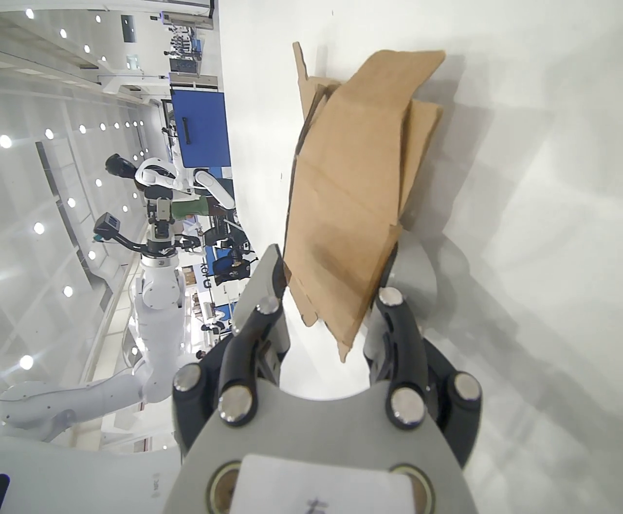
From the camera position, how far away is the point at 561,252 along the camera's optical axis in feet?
0.232

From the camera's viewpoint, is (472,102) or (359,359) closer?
(472,102)

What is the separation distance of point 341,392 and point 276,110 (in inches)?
12.51

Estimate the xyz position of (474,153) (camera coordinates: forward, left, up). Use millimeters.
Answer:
(90, -61, 35)

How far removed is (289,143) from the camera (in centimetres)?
25.8

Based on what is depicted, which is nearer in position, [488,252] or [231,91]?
[488,252]

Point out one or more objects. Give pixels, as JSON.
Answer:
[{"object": "carton", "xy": [350, 185]}]

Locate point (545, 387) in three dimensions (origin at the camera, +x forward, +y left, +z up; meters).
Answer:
(0.078, -0.081, -0.052)

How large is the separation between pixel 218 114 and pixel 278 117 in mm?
1279

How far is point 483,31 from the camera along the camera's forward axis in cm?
8.0

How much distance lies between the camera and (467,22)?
0.084 metres

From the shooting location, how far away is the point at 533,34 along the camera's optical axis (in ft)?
0.220

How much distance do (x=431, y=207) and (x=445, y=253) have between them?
0.073ft

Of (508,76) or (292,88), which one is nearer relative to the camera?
(508,76)

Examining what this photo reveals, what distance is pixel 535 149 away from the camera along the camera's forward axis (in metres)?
0.073

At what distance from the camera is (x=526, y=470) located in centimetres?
8.4

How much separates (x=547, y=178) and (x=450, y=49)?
6.5 cm

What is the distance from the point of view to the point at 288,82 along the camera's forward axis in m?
0.238
